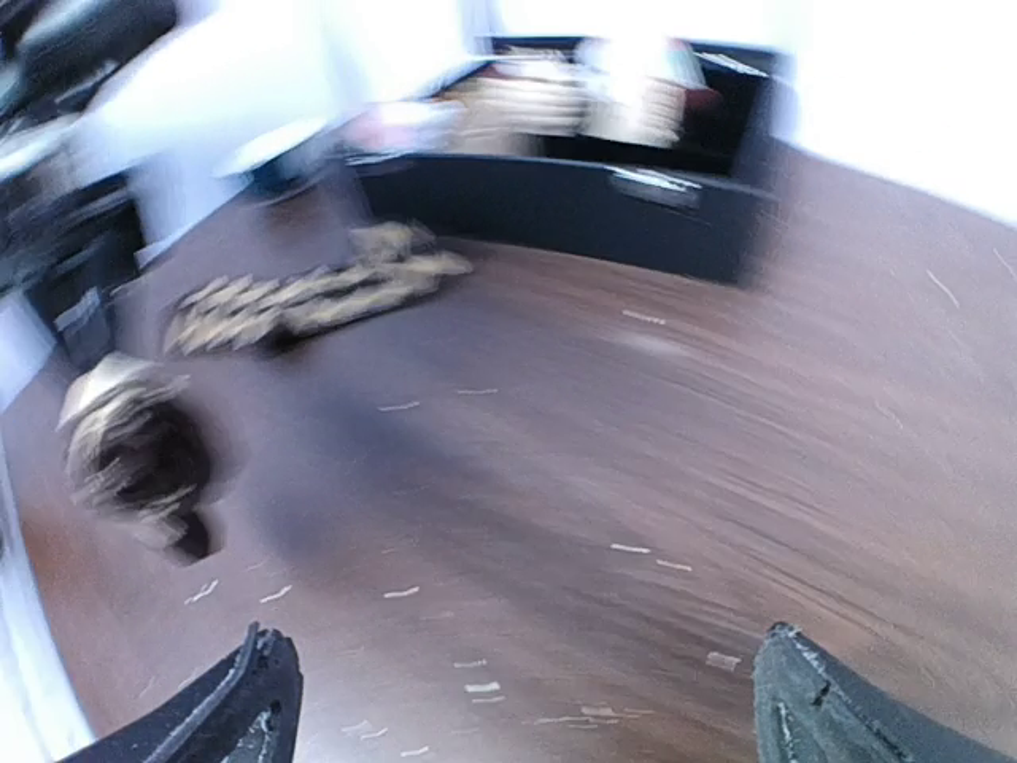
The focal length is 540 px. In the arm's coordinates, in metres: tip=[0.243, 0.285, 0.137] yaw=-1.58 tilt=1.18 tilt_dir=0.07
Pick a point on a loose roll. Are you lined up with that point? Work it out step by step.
Loose roll: pixel (135, 453)
Going straight down, the gripper lands at: (589, 728)
Offset right in the image ≈ -0.108 m
Offset up in the image ≈ 0.048 m
Image right, in the arm's axes = (cos(yaw), sin(yaw)) = (cos(-1.58), sin(-1.58)) = (-0.009, -1.000)
Image up, in the arm's axes = (-sin(yaw), cos(yaw)) = (1.000, -0.009)
Move = offset right × image right + offset up × image up = -0.108 × (-0.009, -1.000) + 0.048 × (1.000, -0.009) = (0.049, 0.108) m
New position = tip + move = (0.243, 0.285) + (0.049, 0.108) = (0.292, 0.393) m
Length of the move = √(0.049² + 0.108²) = 0.119 m
Lined up (within 0.02 m)? 0.119 ≥ 0.02, so no
